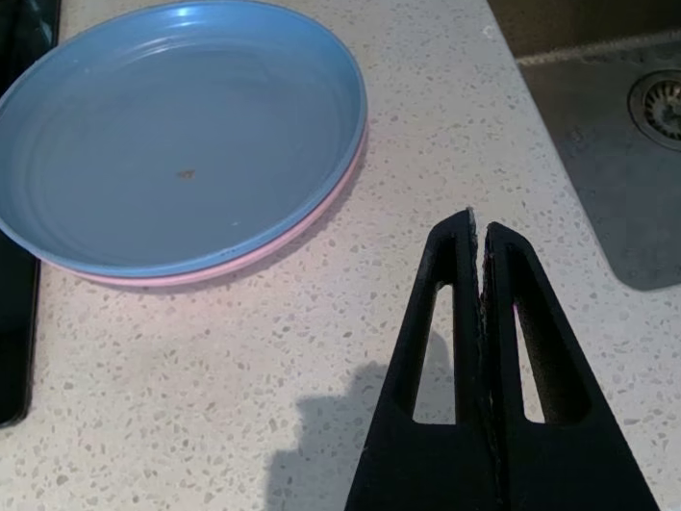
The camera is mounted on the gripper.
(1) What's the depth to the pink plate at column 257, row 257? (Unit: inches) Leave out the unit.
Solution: 12
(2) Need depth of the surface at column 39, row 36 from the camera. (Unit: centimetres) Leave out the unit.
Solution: 41
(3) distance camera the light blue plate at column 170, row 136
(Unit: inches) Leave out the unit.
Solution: 14
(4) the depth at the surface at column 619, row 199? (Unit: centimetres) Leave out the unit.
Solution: 59
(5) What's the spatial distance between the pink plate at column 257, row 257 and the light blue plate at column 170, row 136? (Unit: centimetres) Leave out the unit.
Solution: 10
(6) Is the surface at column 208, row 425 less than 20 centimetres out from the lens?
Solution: No
